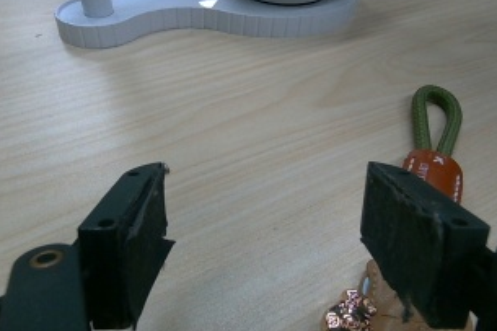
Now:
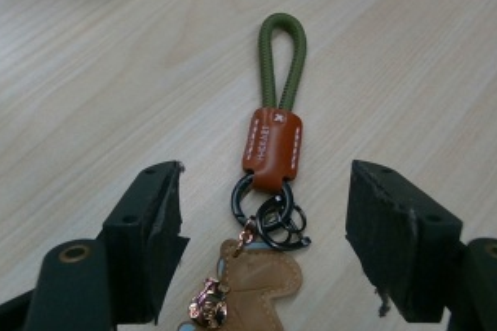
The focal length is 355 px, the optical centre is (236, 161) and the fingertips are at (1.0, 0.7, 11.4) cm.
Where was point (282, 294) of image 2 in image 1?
out of view
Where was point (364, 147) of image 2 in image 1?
out of view
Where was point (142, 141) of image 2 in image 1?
[289, 154]
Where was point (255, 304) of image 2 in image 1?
out of view
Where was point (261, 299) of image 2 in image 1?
out of view
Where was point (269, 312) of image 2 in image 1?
out of view
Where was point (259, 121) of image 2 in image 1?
[416, 160]
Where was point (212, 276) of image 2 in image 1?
[355, 289]
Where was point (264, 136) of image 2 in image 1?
[422, 171]
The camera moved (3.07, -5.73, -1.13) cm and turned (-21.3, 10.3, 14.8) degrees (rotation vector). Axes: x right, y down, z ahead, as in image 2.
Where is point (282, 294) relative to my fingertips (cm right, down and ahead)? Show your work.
Match in image 1: out of view, so can't triangulate
Depth: about 13.7 cm
Right of the camera = (x - centre x) * depth / focal length = (282 - 236) * 13.7 / 355 = 1.8 cm
Down from the camera = (y - centre y) * depth / focal length = (294 - 161) * 13.7 / 355 = 5.1 cm
Offset = (right, down, depth) - fingertips = (1.8, 5.1, 13.7) - (1.0, 0.7, 11.4) = (0.8, 4.4, 2.3) cm
Is that point where the fingertips would close? no
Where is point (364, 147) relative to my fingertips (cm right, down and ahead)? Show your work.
Match in image 1: out of view, so can't triangulate
Depth: about 17.4 cm
Right of the camera = (x - centre x) * depth / focal length = (364 - 236) * 17.4 / 355 = 6.3 cm
Down from the camera = (y - centre y) * depth / focal length = (147 - 161) * 17.4 / 355 = -0.7 cm
Offset = (right, down, depth) - fingertips = (6.3, -0.7, 17.4) - (1.0, 0.7, 11.4) = (5.3, -1.4, 6.0) cm
Is that point where the fingertips would close? no
